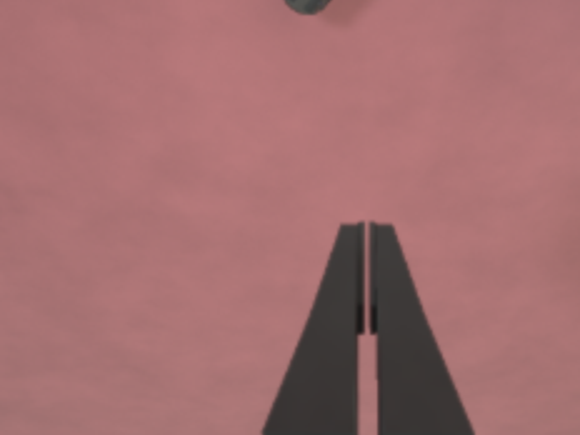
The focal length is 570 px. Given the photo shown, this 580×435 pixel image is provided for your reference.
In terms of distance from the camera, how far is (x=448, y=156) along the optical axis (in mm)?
340

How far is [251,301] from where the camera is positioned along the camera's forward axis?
0.496 metres

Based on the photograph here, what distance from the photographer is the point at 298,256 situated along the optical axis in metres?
0.438

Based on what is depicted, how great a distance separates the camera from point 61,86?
0.318 metres

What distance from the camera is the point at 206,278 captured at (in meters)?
0.471

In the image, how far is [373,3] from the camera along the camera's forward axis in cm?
25.9
